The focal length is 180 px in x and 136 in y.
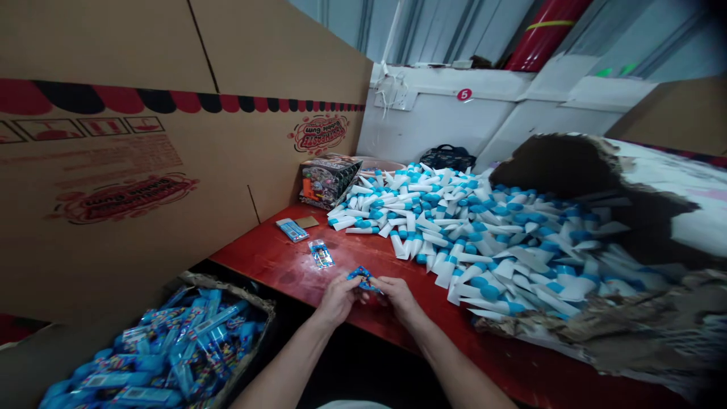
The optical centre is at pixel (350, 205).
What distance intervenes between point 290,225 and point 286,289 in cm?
23.5

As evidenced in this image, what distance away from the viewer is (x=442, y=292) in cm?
43.4

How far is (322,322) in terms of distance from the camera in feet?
0.94

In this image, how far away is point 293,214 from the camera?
61.2 cm

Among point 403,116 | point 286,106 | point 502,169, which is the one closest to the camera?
point 286,106

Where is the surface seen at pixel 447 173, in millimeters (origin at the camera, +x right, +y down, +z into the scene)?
(352, -156, 653)

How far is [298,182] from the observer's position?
0.65 metres

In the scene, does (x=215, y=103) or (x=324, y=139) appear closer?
(x=215, y=103)

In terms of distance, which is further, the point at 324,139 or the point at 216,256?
the point at 324,139

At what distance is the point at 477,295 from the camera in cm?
38.1

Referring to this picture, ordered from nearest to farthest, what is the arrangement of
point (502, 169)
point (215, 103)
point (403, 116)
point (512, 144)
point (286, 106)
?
point (215, 103), point (286, 106), point (502, 169), point (512, 144), point (403, 116)

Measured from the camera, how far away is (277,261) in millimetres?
457

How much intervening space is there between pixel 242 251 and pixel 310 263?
183mm

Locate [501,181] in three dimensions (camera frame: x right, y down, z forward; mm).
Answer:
(519, -112, 619)

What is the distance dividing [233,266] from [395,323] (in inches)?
15.49

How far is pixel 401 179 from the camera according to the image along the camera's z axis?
69.1cm

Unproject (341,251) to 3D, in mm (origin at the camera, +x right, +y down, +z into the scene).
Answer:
(-26, 172, 506)

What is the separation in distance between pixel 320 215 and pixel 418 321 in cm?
45.9

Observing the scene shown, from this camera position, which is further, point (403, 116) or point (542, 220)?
point (403, 116)

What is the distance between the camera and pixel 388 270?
460 millimetres

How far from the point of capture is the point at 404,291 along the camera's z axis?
32.7cm

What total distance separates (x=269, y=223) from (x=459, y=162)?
2.736ft

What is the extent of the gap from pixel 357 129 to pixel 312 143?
0.41m
